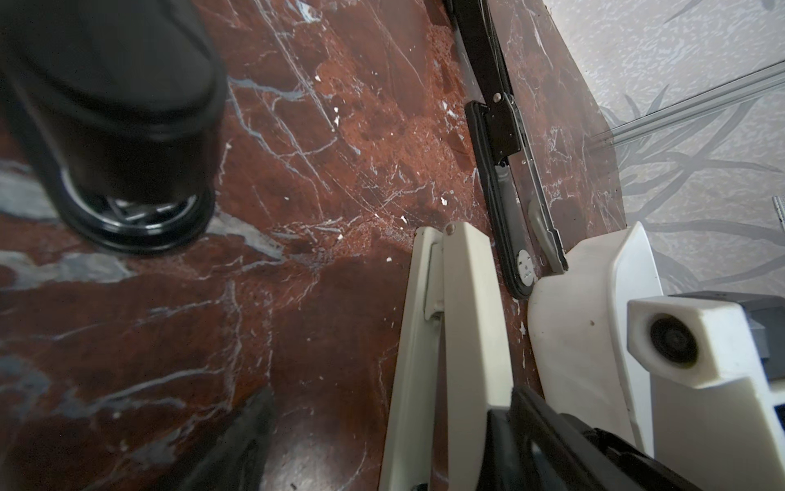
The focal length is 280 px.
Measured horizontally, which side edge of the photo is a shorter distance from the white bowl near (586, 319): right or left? right
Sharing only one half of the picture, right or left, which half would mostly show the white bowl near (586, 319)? right
